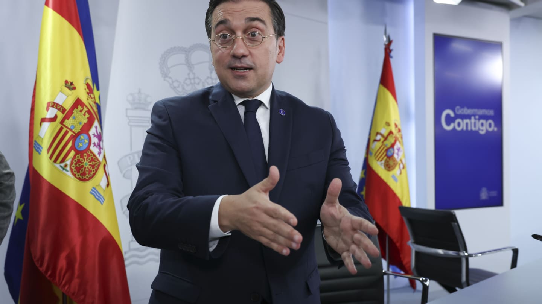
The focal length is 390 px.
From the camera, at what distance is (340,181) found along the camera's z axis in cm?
98

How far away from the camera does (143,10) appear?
10.4 ft

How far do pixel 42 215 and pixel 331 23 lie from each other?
342cm

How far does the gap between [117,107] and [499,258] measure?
16.1 feet

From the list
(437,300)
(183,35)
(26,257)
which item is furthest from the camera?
(183,35)

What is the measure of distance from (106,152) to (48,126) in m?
0.96

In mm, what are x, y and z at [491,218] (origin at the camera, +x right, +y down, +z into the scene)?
(2734, 820, 4863)

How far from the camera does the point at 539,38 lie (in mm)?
5590

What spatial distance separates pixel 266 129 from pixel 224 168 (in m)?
0.22

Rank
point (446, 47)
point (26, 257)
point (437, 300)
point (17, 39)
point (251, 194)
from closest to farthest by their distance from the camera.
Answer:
point (251, 194)
point (437, 300)
point (26, 257)
point (17, 39)
point (446, 47)

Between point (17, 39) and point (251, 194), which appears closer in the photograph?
point (251, 194)

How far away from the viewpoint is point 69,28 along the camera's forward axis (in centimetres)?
225

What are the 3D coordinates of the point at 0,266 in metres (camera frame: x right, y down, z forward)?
(-1.74, 0.74, 2.53)

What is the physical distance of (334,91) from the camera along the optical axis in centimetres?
432

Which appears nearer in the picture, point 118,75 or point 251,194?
point 251,194

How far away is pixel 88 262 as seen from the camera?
2139mm

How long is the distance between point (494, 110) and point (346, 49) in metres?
2.10

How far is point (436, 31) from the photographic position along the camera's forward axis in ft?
15.0

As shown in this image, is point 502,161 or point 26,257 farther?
point 502,161

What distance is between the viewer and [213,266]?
116 centimetres

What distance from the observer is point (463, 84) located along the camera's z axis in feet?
15.4

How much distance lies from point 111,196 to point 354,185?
161cm

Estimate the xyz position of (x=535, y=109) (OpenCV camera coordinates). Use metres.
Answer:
(3.72, -0.60, 5.52)
